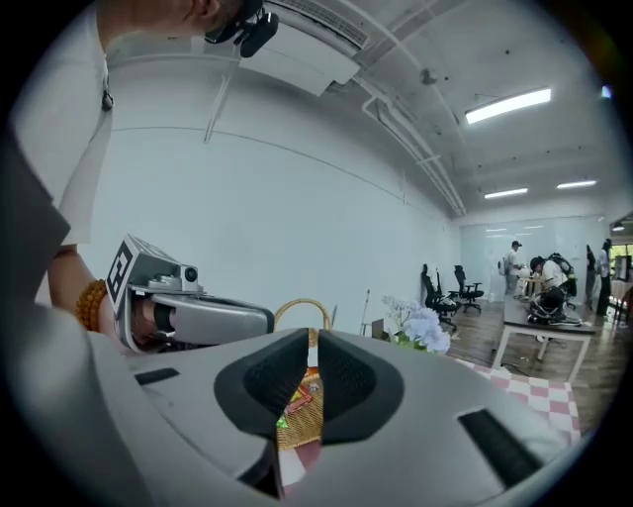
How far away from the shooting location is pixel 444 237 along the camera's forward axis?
302.2 centimetres

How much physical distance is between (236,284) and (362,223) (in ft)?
4.27

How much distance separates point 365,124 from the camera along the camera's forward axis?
165.0 cm

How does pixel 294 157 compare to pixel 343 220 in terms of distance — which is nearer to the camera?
pixel 294 157

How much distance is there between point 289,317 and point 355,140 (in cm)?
205.9

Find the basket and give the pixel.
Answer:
(300, 401)

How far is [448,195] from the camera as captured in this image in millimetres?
2415

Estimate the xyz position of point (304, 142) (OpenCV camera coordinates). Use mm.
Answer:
(-96, -1032, 1195)

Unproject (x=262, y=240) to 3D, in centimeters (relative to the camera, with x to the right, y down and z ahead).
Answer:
(-37.2, -9.2, 102.9)

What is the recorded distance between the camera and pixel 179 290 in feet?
0.41

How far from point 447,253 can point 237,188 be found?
4609 millimetres

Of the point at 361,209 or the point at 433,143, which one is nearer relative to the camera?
the point at 361,209

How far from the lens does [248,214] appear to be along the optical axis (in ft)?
3.21

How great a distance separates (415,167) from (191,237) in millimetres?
3539

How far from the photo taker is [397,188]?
1913 mm

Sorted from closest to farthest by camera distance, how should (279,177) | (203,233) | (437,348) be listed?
(437,348) < (203,233) < (279,177)

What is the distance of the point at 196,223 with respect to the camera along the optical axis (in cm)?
80.7

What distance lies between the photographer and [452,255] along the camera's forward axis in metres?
3.39
